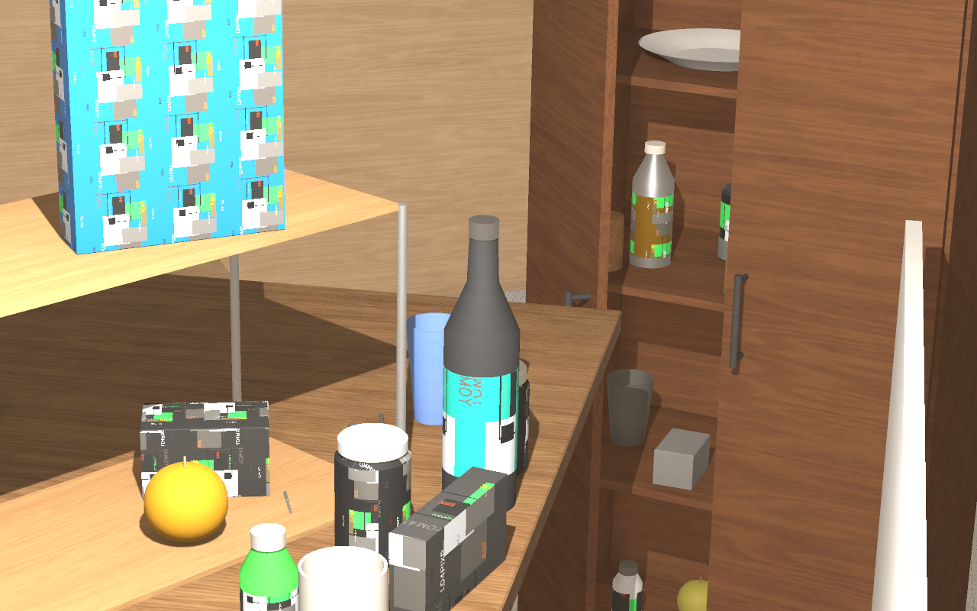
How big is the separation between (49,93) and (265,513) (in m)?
2.54

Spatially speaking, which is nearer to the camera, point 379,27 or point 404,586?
point 404,586

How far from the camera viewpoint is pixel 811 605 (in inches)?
118.59

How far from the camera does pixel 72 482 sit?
7.116 ft

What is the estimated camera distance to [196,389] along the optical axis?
243.4cm

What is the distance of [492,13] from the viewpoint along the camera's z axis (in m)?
4.71

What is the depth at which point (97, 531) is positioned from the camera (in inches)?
81.05

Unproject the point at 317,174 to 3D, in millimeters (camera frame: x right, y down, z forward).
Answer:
(-381, -292, 4702)

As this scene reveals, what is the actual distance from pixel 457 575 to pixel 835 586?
3.892 feet

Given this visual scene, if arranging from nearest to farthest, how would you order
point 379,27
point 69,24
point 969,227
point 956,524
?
point 69,24 < point 969,227 < point 956,524 < point 379,27

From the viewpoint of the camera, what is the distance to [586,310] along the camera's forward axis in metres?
2.72

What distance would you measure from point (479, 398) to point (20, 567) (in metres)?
0.47

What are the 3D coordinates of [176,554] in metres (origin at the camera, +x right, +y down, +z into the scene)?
(-0.299, 0.238, 2.016)

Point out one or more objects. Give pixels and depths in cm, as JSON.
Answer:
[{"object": "jar", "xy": [371, 485], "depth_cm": 197.1}, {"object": "bottle", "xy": [269, 572], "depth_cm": 178.5}]

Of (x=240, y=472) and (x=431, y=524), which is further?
(x=240, y=472)

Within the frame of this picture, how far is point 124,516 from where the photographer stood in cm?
209.3

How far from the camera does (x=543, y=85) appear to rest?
2931mm

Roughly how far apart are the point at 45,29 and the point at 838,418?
86.26 inches
